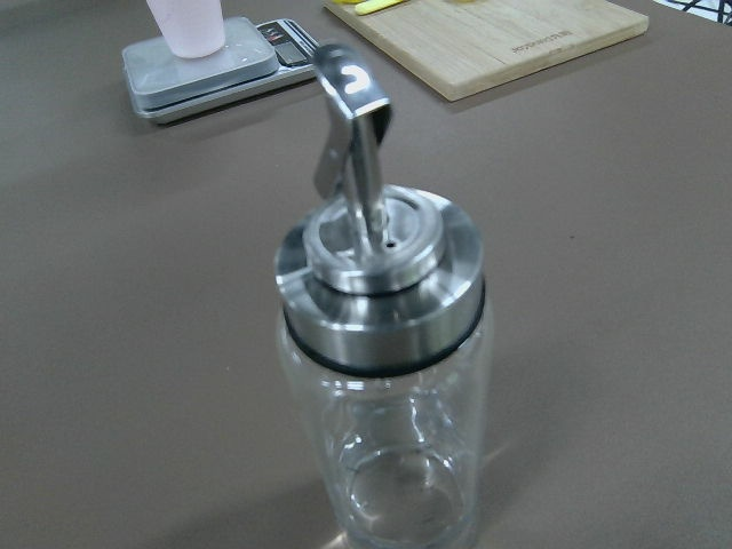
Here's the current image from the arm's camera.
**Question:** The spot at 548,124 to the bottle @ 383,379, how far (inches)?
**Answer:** Around 15.6 inches, point to point.

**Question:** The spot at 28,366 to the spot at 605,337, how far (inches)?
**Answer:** Around 13.7 inches, point to point.

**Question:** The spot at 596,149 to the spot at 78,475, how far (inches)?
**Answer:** Around 16.5 inches, point to point.

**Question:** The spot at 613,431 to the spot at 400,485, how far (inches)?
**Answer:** Around 6.0 inches, point to point.

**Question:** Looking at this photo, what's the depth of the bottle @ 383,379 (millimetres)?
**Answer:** Looks like 123 millimetres.

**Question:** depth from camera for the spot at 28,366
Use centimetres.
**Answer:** The depth is 33.1 centimetres.

